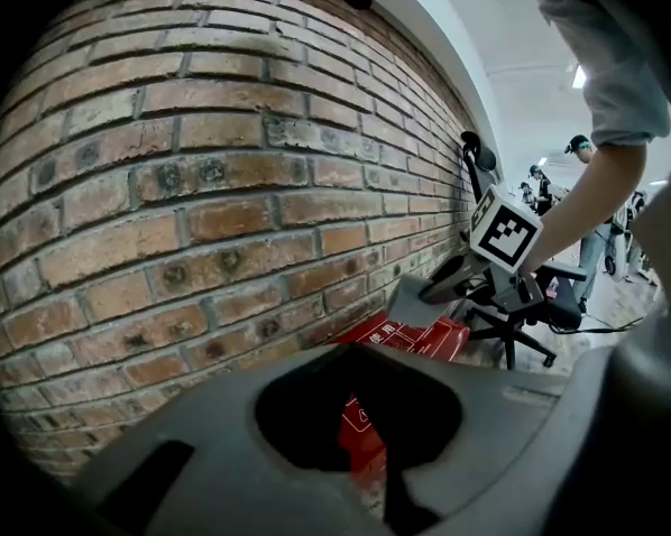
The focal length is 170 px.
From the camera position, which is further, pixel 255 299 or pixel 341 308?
pixel 341 308

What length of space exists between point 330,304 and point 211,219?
0.813ft

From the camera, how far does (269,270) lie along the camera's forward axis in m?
0.247

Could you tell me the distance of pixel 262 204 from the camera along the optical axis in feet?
0.717

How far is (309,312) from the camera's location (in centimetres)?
30.6

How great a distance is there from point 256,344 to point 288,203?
0.232 meters

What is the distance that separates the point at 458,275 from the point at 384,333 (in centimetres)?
19.1

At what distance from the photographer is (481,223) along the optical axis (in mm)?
145

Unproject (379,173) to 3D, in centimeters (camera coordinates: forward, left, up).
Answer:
(33.9, -9.7, 21.2)

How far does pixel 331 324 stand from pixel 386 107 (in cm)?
53.3

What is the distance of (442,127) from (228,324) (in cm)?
93.8

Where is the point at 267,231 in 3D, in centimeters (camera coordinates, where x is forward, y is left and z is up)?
(23.2, 9.8, 5.2)

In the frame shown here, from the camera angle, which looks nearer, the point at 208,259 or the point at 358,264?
the point at 208,259

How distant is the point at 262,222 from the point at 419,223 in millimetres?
452

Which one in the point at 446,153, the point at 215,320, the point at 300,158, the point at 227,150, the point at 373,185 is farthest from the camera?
the point at 446,153

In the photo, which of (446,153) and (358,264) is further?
(446,153)

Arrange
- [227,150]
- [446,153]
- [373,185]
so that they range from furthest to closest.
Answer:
[446,153], [373,185], [227,150]

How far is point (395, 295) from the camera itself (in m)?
0.282

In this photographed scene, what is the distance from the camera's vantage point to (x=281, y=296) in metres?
0.267

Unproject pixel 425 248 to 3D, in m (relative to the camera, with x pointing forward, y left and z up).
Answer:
(0.541, -0.314, 0.068)

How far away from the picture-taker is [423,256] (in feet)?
1.785

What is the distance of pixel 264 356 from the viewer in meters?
0.268

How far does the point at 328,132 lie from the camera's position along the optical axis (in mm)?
247
